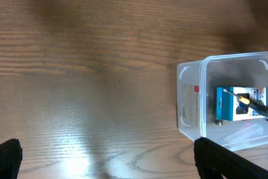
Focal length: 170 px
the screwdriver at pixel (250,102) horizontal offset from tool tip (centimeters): 31.5 to the right
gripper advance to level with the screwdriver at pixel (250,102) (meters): 0.255
